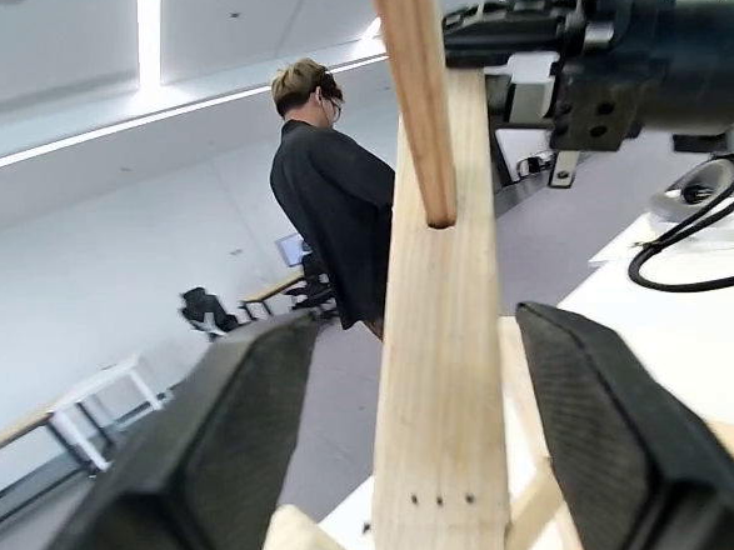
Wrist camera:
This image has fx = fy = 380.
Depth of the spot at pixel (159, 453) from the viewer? 2.1 inches
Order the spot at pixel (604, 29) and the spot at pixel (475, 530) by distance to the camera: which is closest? The spot at pixel (475, 530)
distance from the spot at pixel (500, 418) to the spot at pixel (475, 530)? 1.0 inches
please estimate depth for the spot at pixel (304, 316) 4.0 inches
